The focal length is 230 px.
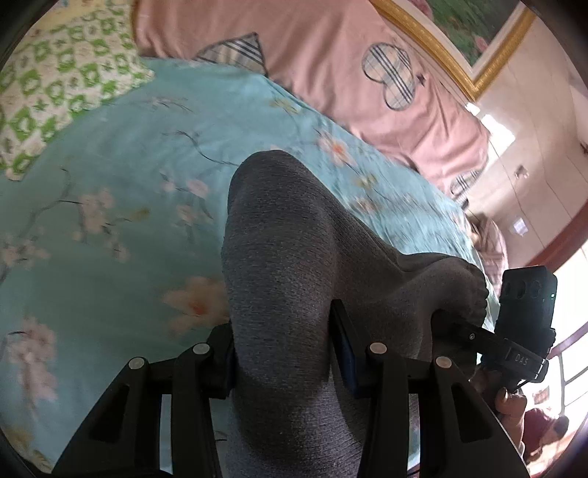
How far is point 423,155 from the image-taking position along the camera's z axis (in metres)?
0.59

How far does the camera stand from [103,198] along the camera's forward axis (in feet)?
0.58

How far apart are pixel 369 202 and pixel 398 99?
13.85 inches

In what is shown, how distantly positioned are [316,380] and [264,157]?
11.6cm

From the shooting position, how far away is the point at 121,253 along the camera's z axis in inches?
6.41

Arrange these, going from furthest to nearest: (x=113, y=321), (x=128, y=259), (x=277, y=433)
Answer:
(x=128, y=259), (x=113, y=321), (x=277, y=433)

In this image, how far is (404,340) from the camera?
112mm

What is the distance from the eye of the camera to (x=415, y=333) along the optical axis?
0.11 m

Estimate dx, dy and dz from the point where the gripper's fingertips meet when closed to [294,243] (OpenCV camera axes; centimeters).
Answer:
(0.3, -3.6, -2.6)

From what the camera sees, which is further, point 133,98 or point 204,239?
point 133,98

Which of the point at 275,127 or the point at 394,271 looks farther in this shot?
the point at 275,127

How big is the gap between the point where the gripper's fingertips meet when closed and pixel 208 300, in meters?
0.09

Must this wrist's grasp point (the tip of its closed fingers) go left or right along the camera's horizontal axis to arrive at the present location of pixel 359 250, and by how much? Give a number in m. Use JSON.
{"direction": "right", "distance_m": 0.045}

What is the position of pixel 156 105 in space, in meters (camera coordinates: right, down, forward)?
(-0.228, -0.242, 0.282)

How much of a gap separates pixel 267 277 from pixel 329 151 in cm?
42.5

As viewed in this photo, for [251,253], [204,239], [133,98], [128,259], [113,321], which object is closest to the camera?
[251,253]

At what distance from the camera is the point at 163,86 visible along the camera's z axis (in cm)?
31.2

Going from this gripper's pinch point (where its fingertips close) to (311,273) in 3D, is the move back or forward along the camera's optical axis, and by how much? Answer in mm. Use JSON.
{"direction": "back", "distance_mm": 28}

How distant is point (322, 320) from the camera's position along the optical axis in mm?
96

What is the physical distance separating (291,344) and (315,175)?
1.128 ft

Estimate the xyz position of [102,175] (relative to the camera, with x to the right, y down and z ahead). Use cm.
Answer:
(-21.6, -8.2, 18.5)

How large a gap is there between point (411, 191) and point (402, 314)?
0.56 meters

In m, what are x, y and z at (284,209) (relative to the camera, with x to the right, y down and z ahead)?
(-0.002, -0.018, 0.113)

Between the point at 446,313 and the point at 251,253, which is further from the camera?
the point at 446,313

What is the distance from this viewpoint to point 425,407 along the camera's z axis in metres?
0.06

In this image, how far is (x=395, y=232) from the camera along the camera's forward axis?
1.292ft

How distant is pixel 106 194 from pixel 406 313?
28.9cm
